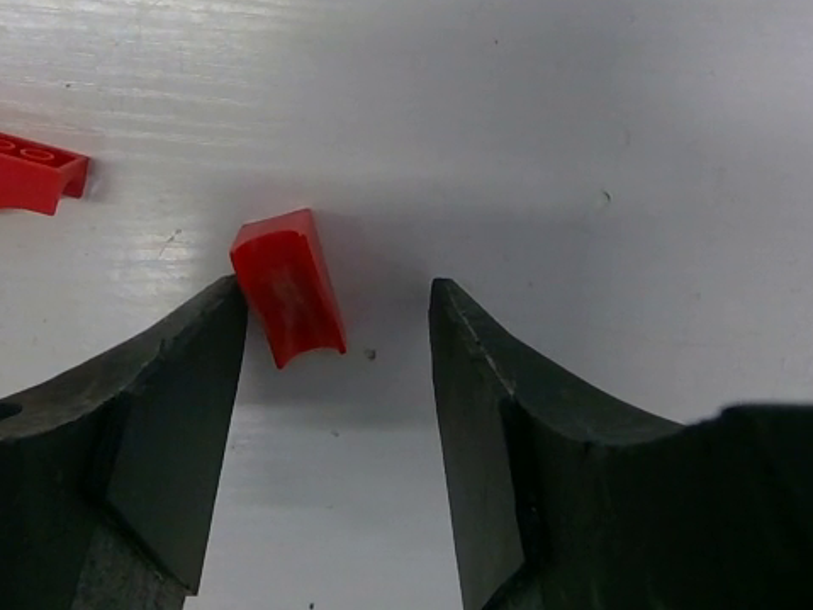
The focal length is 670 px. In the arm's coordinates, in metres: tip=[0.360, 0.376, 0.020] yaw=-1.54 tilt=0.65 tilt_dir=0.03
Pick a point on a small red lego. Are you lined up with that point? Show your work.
Small red lego: pixel (275, 254)
Spot straight below the gripper: (336, 295)
Offset right in the picture ≈ -0.012 m
Offset up in the picture ≈ 0.012 m
Picture right, in the arm's axes = (cos(yaw), sin(yaw)) = (cos(-1.54), sin(-1.54)) = (0.031, -1.000)
Picture up, in the arm's axes = (-sin(yaw), cos(yaw)) = (1.000, 0.031)
Move = offset right · picture right + offset up · picture up = -0.012 · (0.031, -1.000) + 0.012 · (1.000, 0.031) = (0.012, 0.012) m
Goal = tip + move = (0.360, 0.376) + (0.012, 0.012) = (0.372, 0.388) m
Length of the move = √(0.012² + 0.012²) = 0.017 m
Lined up (within 0.02 m)? 0.017 < 0.02, so yes
